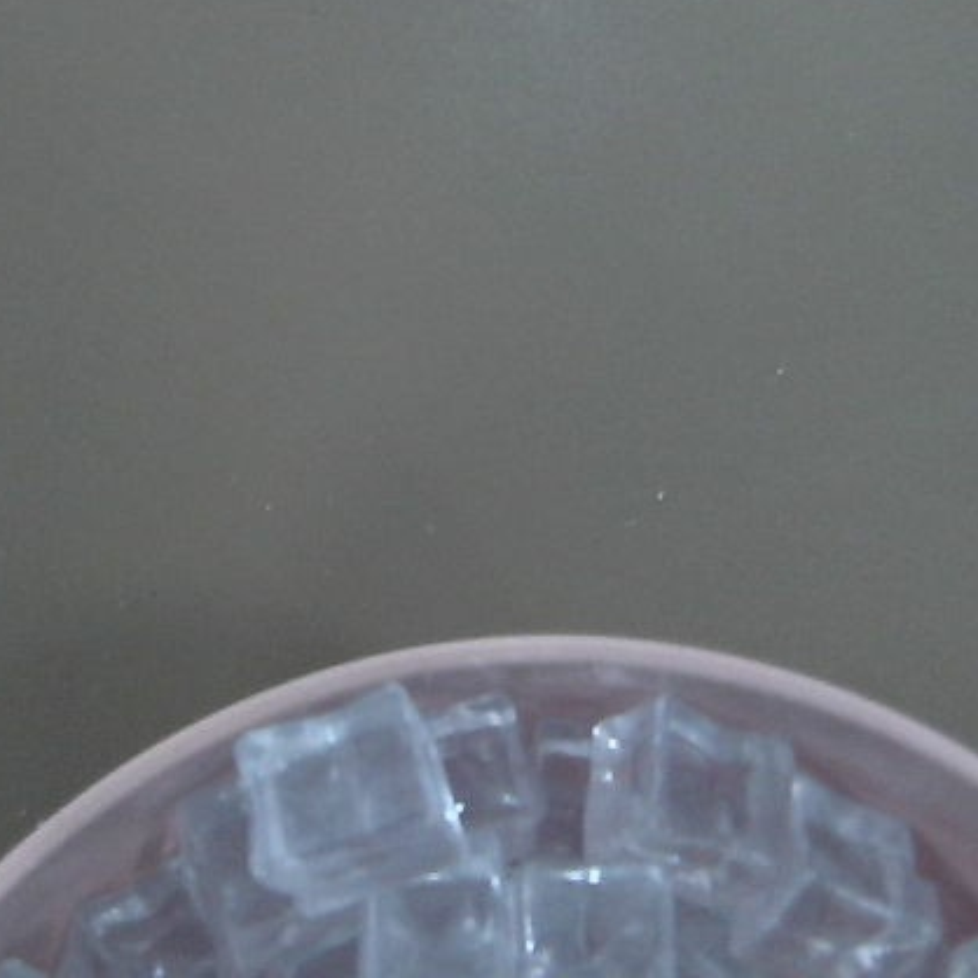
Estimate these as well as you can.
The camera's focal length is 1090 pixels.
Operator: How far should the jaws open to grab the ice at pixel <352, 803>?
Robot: About 3.1 centimetres.
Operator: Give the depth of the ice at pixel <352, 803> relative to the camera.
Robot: About 17.1 centimetres.
